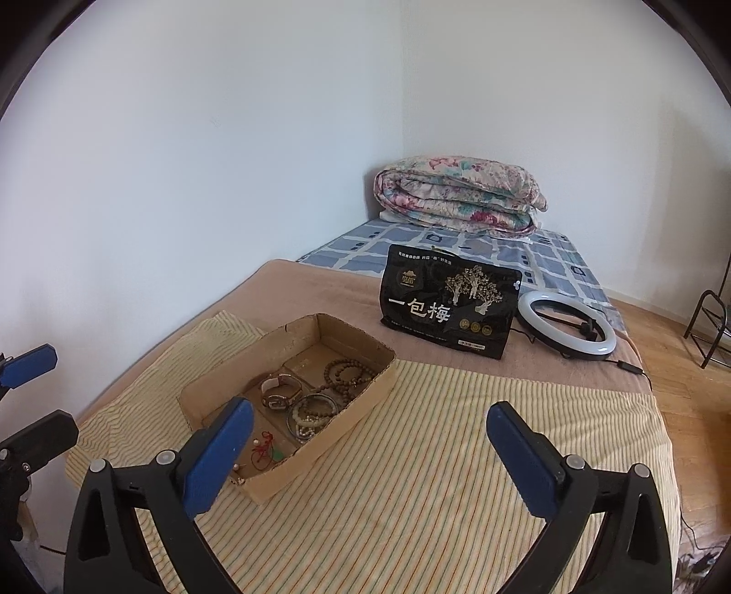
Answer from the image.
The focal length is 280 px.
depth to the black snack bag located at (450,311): 0.46 metres
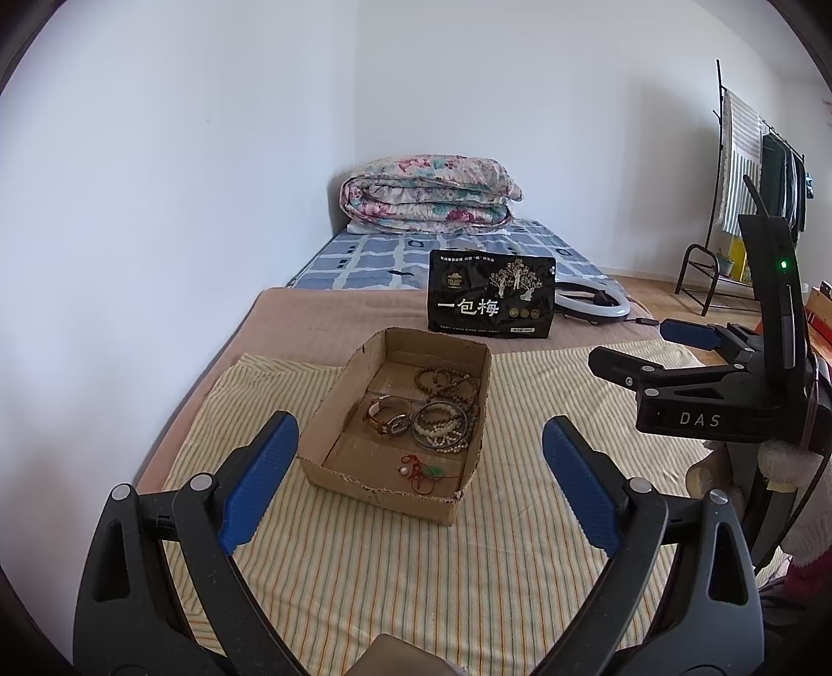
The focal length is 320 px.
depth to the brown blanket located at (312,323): 0.61 metres
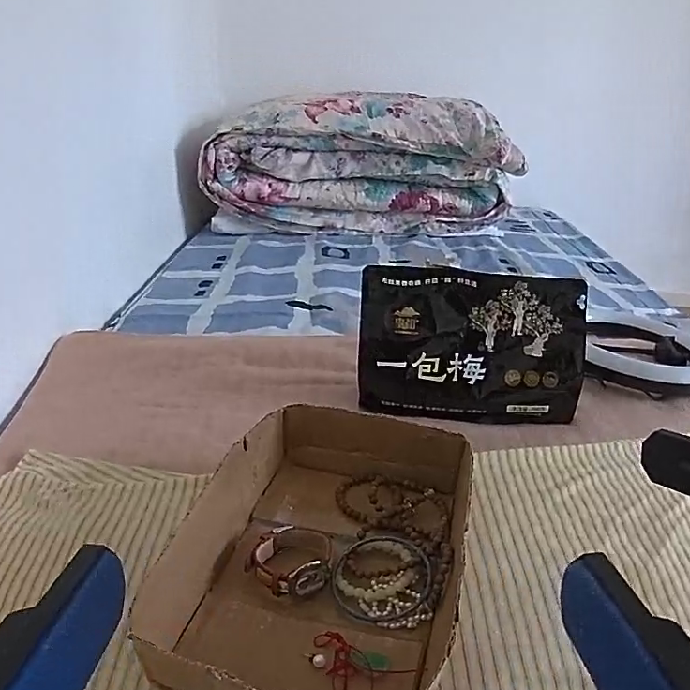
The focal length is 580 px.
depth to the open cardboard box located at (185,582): 0.35 metres
